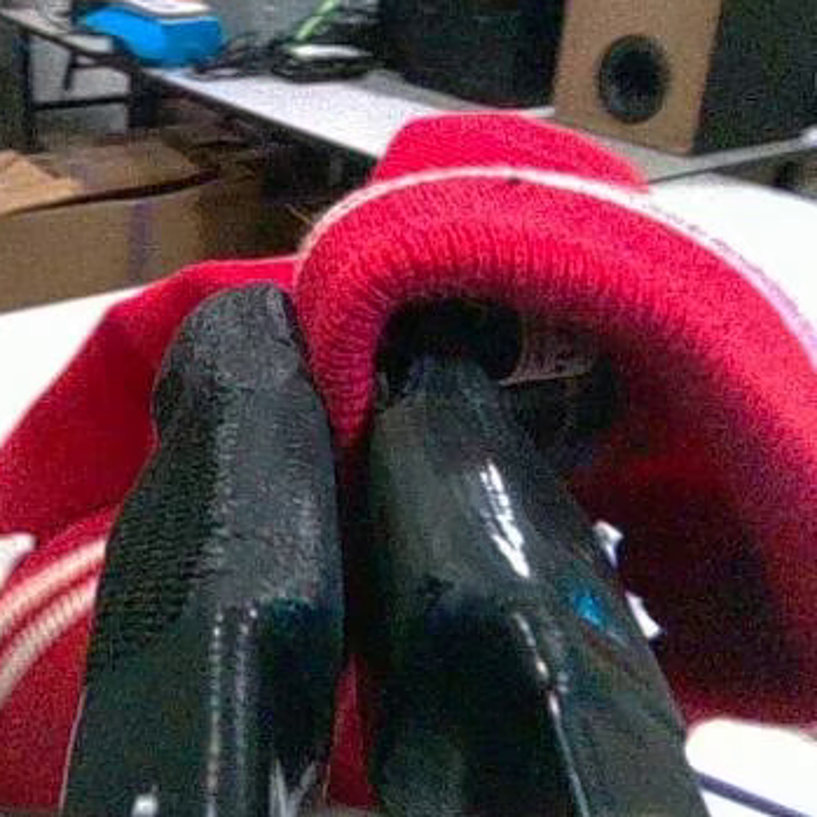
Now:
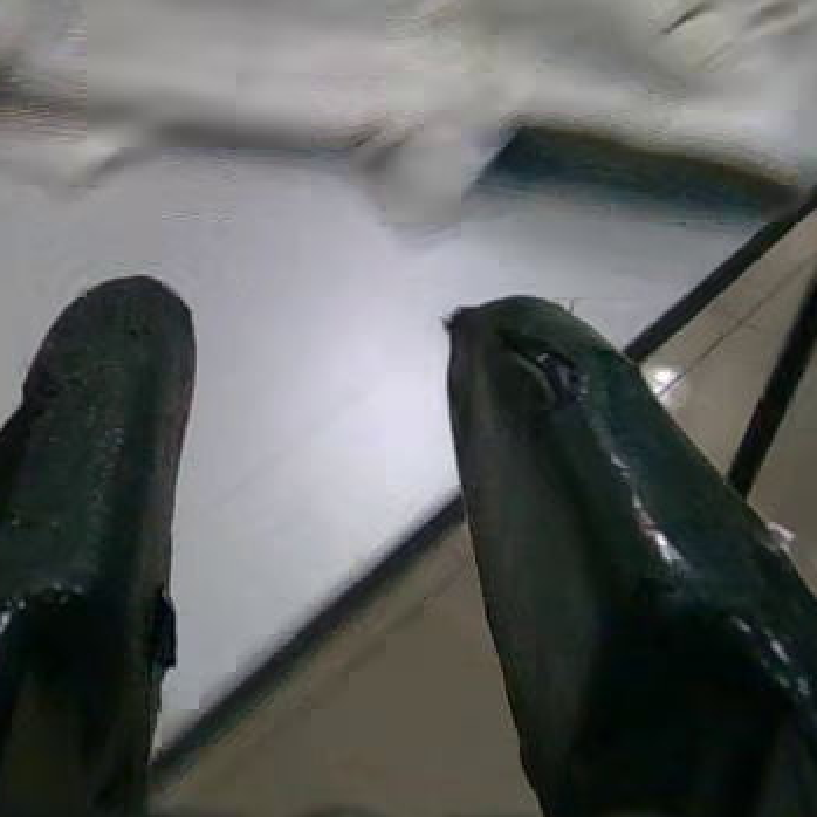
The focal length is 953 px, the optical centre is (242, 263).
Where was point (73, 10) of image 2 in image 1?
hidden
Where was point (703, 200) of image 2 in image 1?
out of view
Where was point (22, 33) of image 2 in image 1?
hidden
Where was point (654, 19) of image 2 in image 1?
out of view
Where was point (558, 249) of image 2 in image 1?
out of view
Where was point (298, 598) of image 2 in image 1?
out of view
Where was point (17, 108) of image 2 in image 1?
hidden
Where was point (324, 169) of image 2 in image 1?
out of view
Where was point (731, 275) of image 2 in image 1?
out of view
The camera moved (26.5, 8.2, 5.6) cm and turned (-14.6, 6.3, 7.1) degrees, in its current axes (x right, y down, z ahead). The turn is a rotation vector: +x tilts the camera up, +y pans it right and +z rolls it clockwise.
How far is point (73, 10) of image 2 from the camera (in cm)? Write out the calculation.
Same point in image 1: hidden, so can't triangulate
Estimated depth ≈ 38.9 cm
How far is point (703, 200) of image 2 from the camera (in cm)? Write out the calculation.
Same point in image 1: out of view, so can't triangulate
Estimated depth ≈ 33.4 cm
